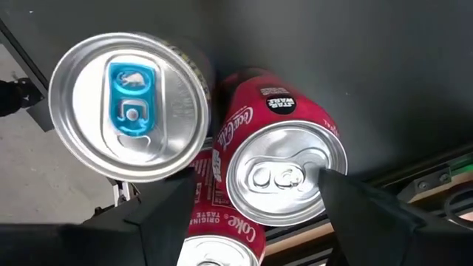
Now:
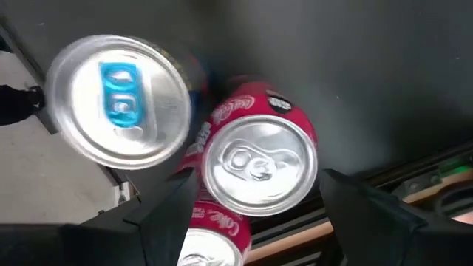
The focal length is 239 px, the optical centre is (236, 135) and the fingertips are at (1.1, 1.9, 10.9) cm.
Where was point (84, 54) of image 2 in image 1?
[90, 52]
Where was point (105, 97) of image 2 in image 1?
[112, 102]
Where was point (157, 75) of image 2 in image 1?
[172, 79]
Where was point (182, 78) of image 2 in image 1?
[202, 86]
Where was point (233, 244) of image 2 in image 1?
[249, 250]
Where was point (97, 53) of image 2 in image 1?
[106, 52]
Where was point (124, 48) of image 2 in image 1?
[136, 47]
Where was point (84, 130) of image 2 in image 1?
[85, 137]
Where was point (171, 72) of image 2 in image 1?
[189, 75]
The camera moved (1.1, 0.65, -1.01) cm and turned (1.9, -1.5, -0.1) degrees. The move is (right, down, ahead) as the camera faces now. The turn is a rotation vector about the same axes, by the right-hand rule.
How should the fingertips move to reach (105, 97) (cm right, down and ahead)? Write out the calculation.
Same point in image 1: (112, 102)
Lens distortion: small
With the camera's turn undone = (112, 102) rotated by (-1.9, 1.5, 0.1) degrees = (120, 110)
Disparity in x = 120 - 105 = 15 px
Pixels from centre = 120 - 236 = -116 px
Depth = (focal length * move right - pixels from centre * move ahead) / disparity = (239 * 1.1 - (-116) * (-1.01)) / 15 = (262.9 - 117.16) / 15 = 145.74 / 15 = 9.7 cm
Right of the camera = (x - centre x) * depth / focal length = (105 - 236) * 9.7 / 239 = -5.3 cm
Down from the camera = (y - centre y) * depth / focal length = (97 - 135) * 9.7 / 239 = -1.5 cm
Offset = (right, down, depth) - fingertips = (-5.3, -1.5, 9.7) - (1.1, 1.9, 10.9) = (-6.4, -3.4, -1.2) cm
Between the fingers? no
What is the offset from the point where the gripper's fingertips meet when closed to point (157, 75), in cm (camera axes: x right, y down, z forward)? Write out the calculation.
Same point in image 1: (172, 79)
Lens distortion: small
With the camera's turn undone = (172, 79) rotated by (-1.9, 1.5, 0.1) degrees = (179, 88)
Disparity in x = 179 - 157 = 22 px
Pixels from centre = 179 - 236 = -57 px
Depth = (focal length * move right - pixels from centre * move ahead) / disparity = (239 * 1.1 - (-57) * (-1.01)) / 22 = (262.9 - 57.57) / 22 = 205.33 / 22 = 9.3 cm
Right of the camera = (x - centre x) * depth / focal length = (157 - 236) * 9.3 / 239 = -3.1 cm
Down from the camera = (y - centre y) * depth / focal length = (75 - 135) * 9.3 / 239 = -2.3 cm
Offset = (right, down, depth) - fingertips = (-3.1, -2.3, 9.3) - (1.1, 1.9, 10.9) = (-4.2, -4.2, -1.6) cm
Between the fingers? no
